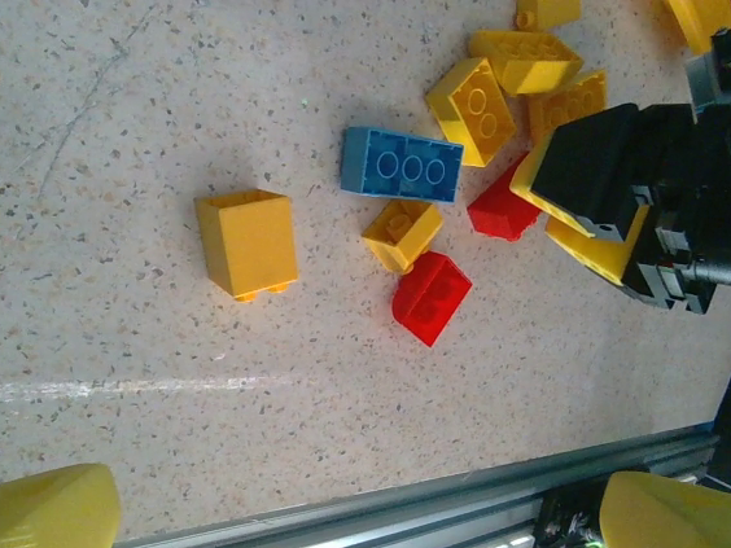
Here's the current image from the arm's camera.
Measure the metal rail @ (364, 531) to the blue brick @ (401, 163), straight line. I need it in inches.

10.0 in

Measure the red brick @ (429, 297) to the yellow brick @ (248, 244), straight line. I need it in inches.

4.9 in

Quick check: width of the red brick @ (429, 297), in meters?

0.038 m

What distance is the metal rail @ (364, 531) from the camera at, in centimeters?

35.7 cm

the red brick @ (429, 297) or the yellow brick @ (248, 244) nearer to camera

the yellow brick

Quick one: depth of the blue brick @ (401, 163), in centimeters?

25.4 cm

